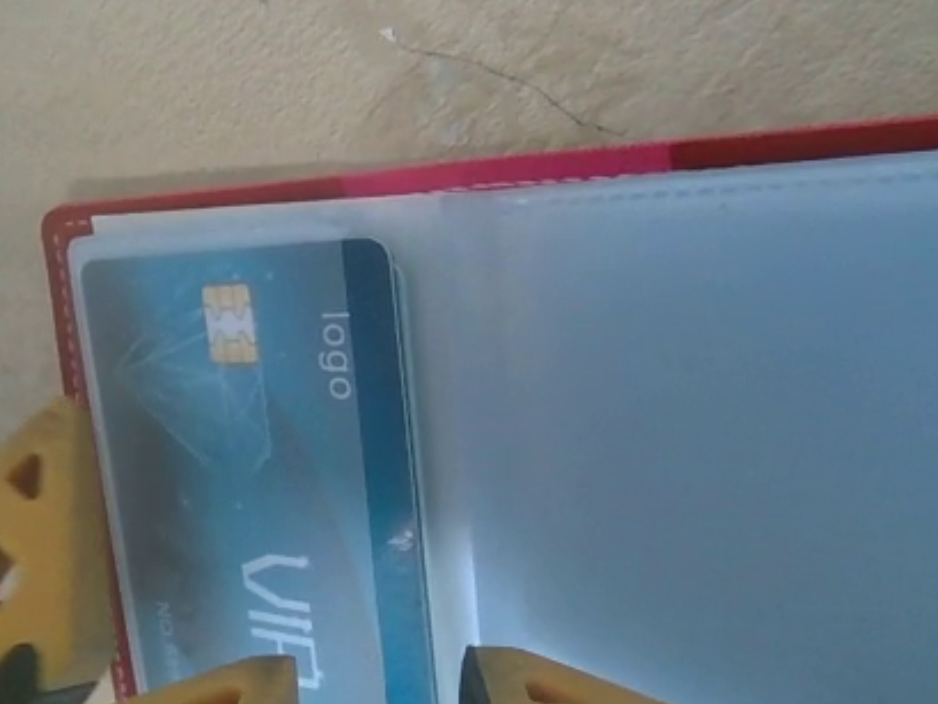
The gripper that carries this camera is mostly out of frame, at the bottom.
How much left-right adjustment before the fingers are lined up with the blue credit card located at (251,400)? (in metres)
left 0.019

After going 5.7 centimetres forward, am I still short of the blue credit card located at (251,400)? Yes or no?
no

